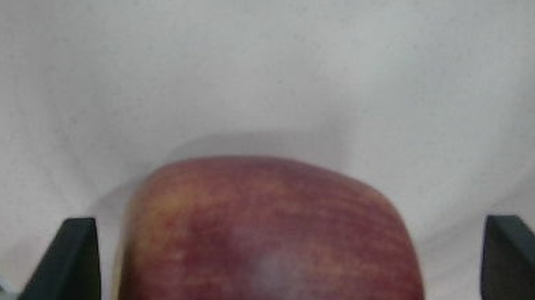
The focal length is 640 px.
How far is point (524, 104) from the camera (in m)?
0.177
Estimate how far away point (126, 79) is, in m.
0.163
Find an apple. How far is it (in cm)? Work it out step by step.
Position in the image: (272, 293)
Endpoints: (118, 285), (422, 285)
Size in the image = 422 - 118 = 304 px
True size ≈ 6.0 cm
Depth = focal length · true size / size in the image = 640 · 6.0 / 304 = 12.6 cm
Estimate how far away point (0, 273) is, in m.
0.155
